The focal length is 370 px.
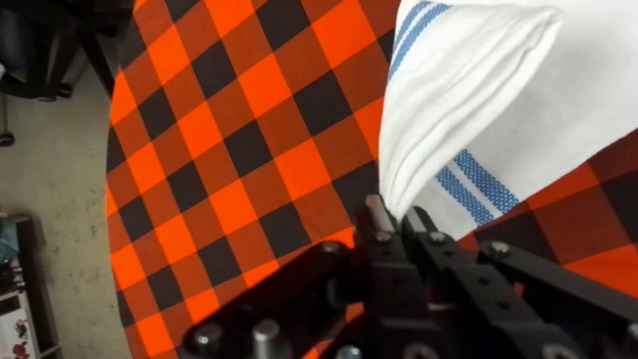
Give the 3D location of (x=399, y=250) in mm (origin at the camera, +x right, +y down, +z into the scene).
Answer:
(27, 23, 122)

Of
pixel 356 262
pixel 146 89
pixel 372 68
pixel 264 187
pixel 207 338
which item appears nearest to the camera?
pixel 207 338

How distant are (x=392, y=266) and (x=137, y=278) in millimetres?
392

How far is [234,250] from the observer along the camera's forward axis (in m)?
0.356

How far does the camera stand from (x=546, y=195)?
0.246 m

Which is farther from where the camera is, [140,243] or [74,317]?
[74,317]

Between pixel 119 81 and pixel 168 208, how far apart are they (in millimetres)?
145

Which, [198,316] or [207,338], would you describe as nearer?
[207,338]

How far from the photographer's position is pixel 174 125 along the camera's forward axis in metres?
0.366

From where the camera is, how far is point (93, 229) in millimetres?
1536

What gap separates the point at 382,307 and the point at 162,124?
344 millimetres

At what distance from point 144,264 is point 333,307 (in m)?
0.350

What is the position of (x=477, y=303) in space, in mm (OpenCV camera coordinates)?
(39, 30, 90)

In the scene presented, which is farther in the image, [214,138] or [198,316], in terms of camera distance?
[198,316]

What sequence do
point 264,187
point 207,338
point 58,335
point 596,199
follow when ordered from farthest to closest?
1. point 58,335
2. point 264,187
3. point 596,199
4. point 207,338

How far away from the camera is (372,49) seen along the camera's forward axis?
0.280 metres

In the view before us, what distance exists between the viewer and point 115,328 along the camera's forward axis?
1576 millimetres

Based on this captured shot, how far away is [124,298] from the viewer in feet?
1.395

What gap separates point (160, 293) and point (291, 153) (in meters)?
0.227

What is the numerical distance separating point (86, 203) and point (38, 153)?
1.127ft

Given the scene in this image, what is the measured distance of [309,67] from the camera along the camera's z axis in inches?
11.90

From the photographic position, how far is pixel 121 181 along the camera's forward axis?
405 mm

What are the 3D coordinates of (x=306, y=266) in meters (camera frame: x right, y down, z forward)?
(-0.004, 0.026, 0.111)
